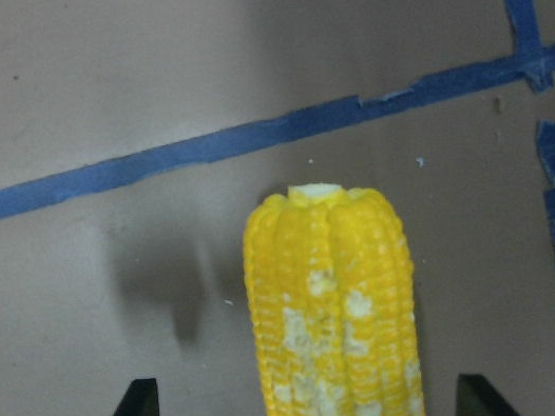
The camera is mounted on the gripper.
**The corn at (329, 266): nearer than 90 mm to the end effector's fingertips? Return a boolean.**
True

